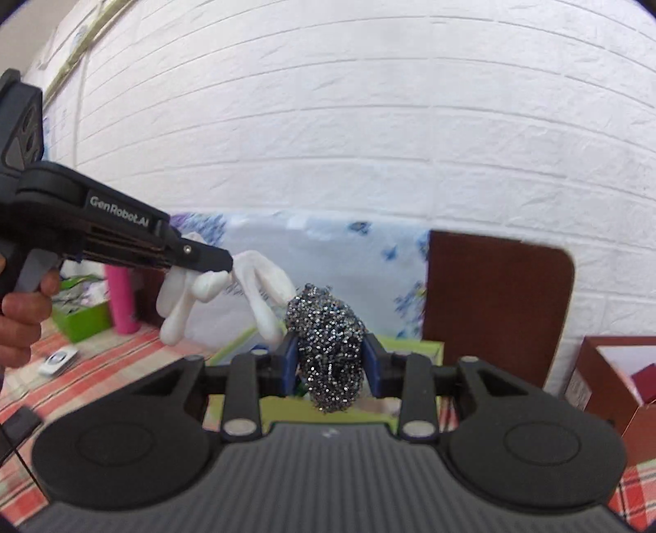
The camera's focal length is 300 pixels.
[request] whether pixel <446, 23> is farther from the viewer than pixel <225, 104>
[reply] no
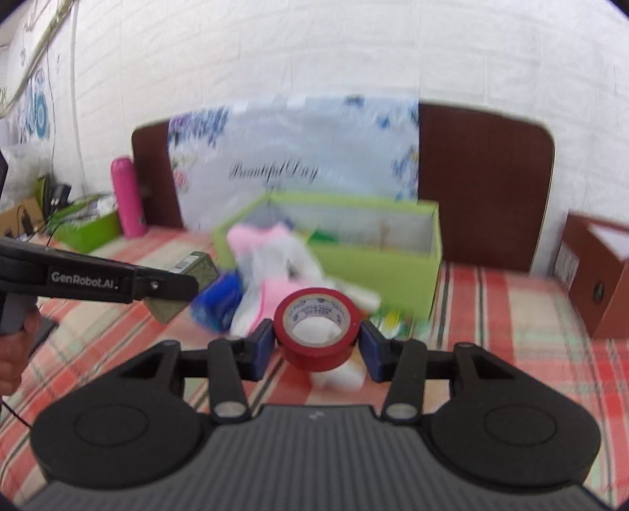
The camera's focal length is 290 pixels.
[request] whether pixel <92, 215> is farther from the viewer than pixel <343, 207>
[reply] yes
